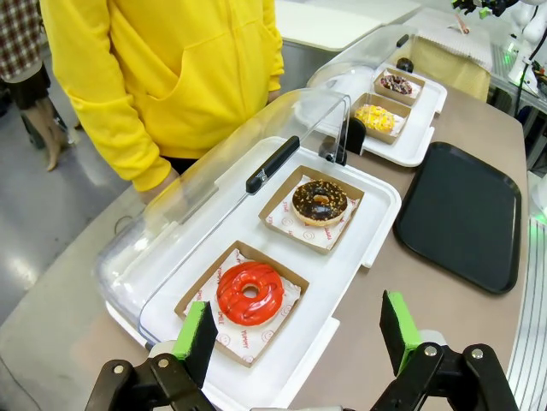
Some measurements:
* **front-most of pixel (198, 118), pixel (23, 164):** pixel (198, 118)
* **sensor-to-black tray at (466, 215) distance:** 534 millimetres
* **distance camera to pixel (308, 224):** 509 millimetres
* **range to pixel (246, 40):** 532 millimetres
